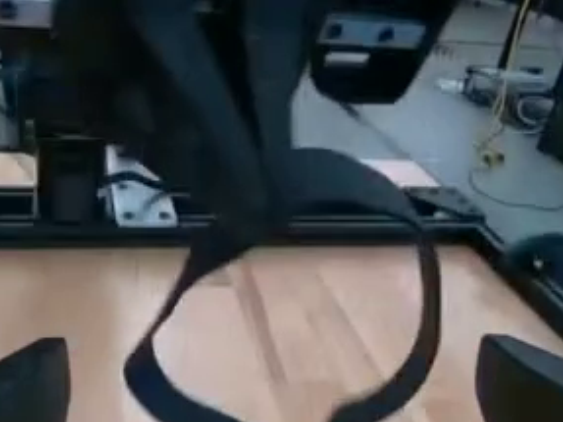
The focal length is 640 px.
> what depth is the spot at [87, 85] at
Maybe 0.176 m.
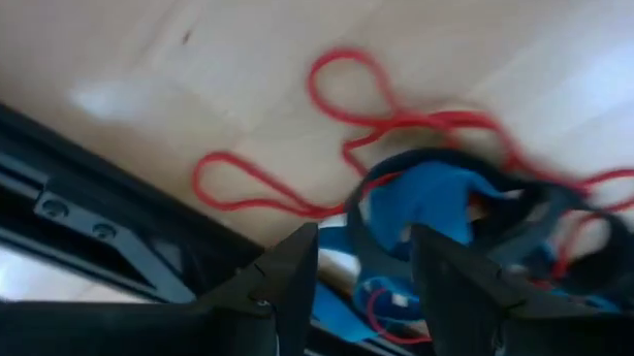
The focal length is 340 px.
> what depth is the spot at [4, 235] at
Maybe 0.160 m.
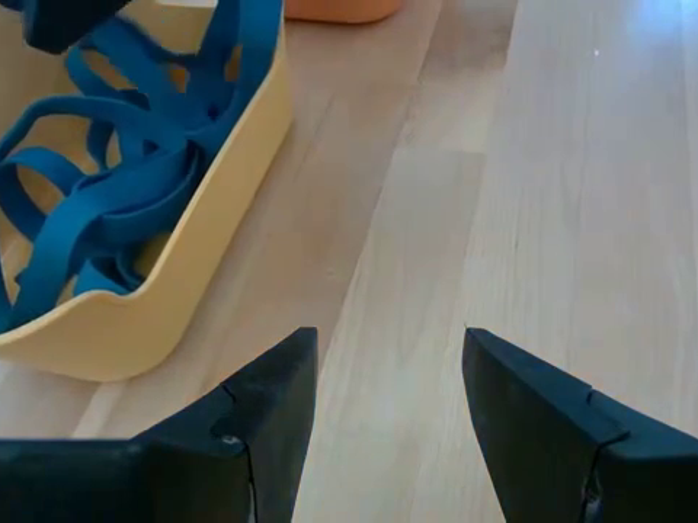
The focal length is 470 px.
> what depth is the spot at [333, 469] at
Maybe 0.174 m.
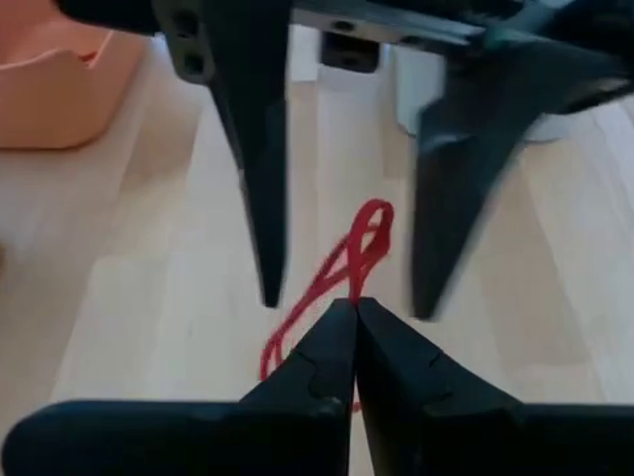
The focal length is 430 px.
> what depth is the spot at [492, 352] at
Maybe 0.225 m.
